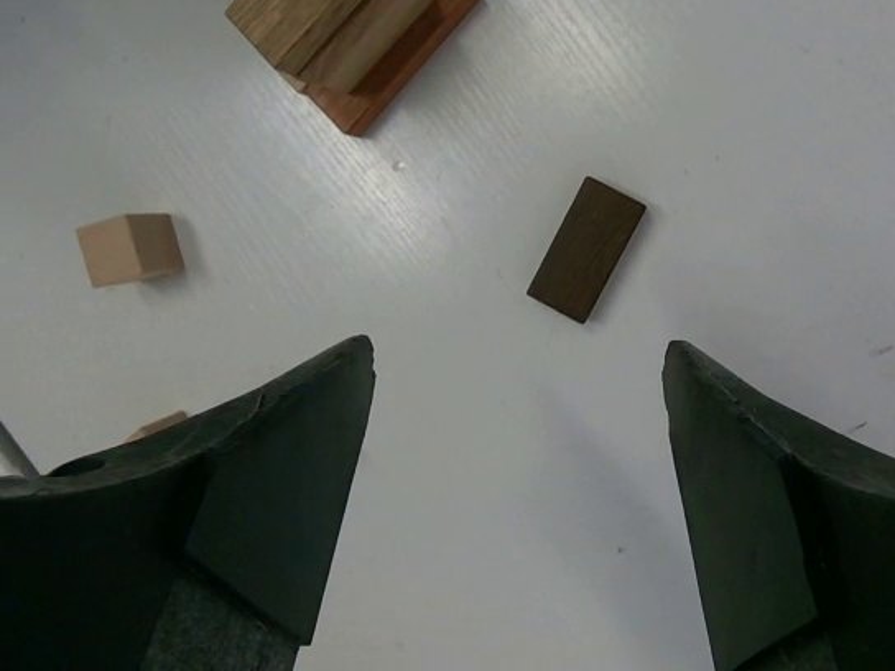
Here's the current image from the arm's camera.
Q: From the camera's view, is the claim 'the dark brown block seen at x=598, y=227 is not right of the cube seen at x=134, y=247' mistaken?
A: yes
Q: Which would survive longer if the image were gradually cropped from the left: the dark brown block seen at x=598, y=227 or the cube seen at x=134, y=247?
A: the dark brown block
